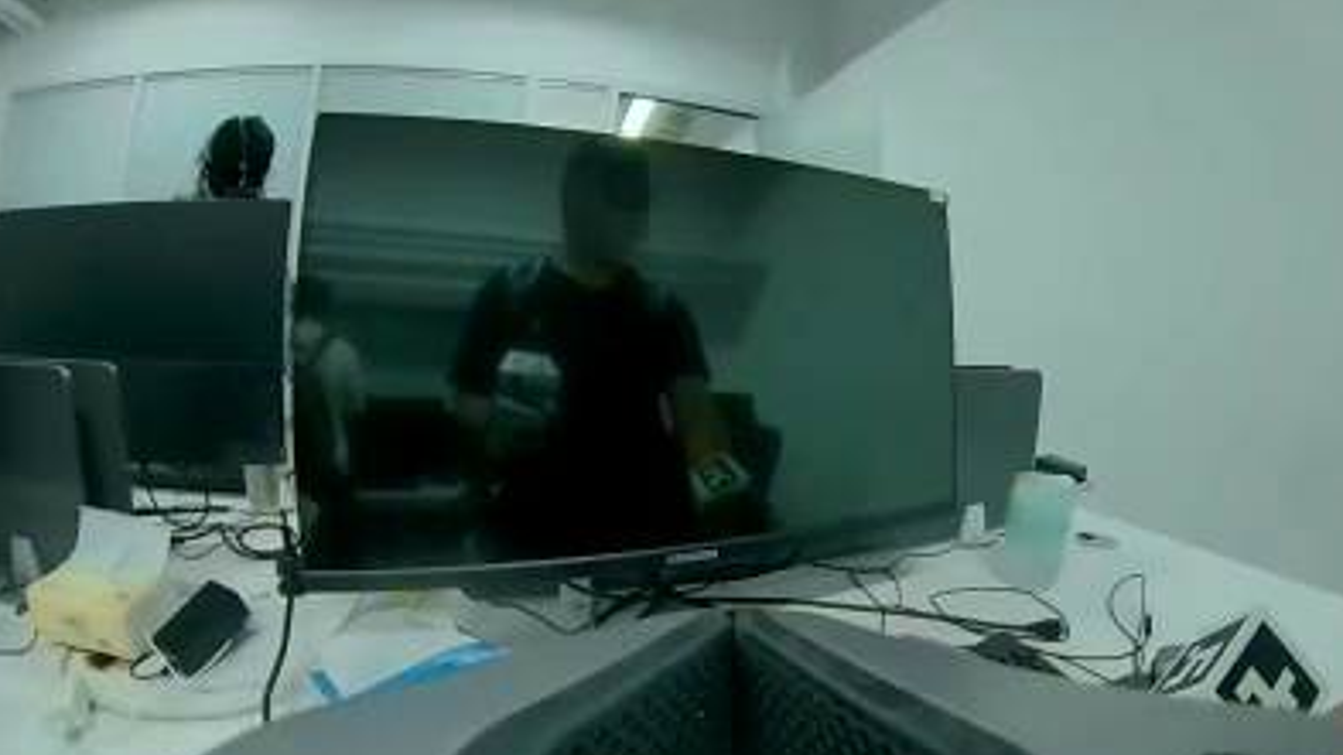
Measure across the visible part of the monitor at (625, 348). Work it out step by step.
True size ≈ 37.0 cm
Edges: (625, 145), (625, 582)
Size in pixels = 582 - 145 = 437 px
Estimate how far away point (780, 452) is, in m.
0.47
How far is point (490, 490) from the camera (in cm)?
36.8
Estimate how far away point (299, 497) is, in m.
0.31
